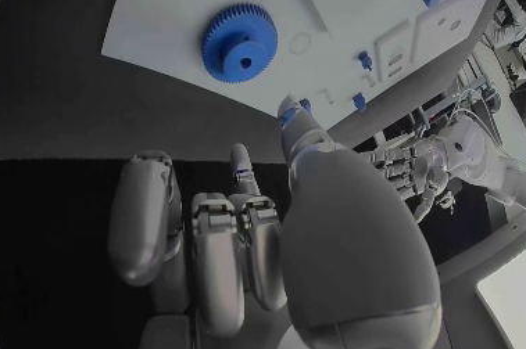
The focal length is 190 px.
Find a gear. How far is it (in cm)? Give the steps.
Position in the image: (240, 40)
Edges: (239, 4), (239, 82)
Apparent span = 82 - 4 = 78 px
True span ≈ 4.9 cm
Distance = focal length * true span / apparent span = 190 * 4.9 / 78 = 11.9 cm
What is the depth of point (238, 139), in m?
0.283
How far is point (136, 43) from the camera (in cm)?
8.8
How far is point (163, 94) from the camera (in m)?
0.144
